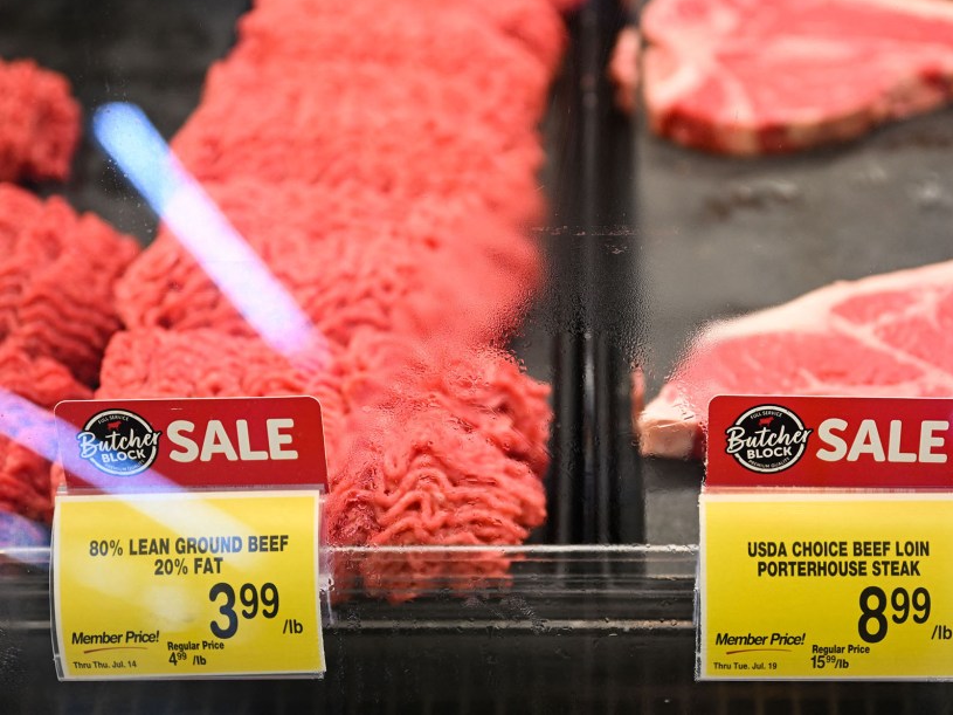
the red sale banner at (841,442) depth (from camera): 63 cm
